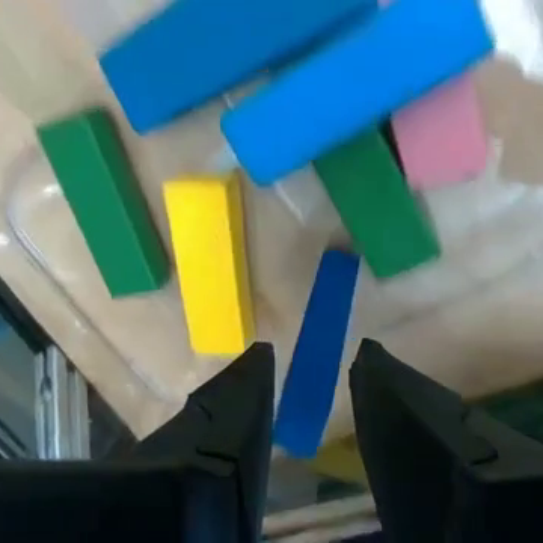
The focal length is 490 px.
Sweeping the gripper from the image's right edge toward its left edge, which object does it meet first, the green block @ x=82, y=145 or the pink bar? Answer: The pink bar
If a sideways scanning beam hits the green block @ x=82, y=145 after the blue block @ x=424, y=39, is it travelling toward the left or right? Answer: Left
Someone sees this photo reflected in a mirror. Which half, left or right, should they look at to find the blue block @ x=424, y=39? Answer: Left
